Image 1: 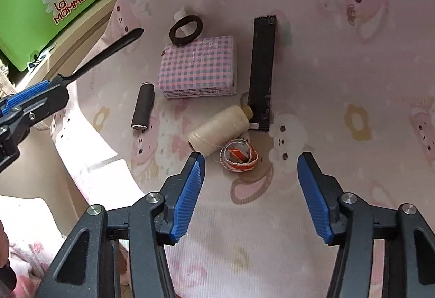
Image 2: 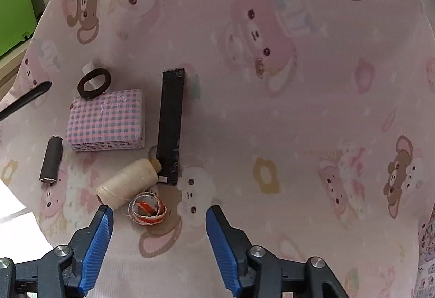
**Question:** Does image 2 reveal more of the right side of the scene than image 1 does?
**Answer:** yes

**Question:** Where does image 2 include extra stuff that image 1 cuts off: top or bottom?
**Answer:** top

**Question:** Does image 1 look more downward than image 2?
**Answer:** yes

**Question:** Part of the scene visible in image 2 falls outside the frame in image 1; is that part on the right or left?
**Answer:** right

